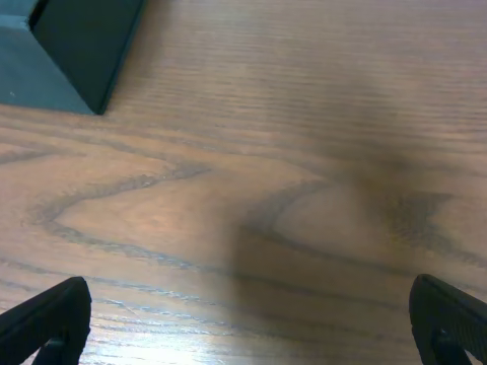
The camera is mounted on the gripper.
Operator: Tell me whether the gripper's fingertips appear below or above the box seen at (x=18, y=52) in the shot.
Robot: below
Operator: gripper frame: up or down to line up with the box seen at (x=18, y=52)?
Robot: up
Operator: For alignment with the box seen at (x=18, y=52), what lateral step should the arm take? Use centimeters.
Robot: 12.4 left
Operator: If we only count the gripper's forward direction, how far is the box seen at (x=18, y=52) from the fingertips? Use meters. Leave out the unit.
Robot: 0.118
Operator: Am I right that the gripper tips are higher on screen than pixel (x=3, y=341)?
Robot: yes
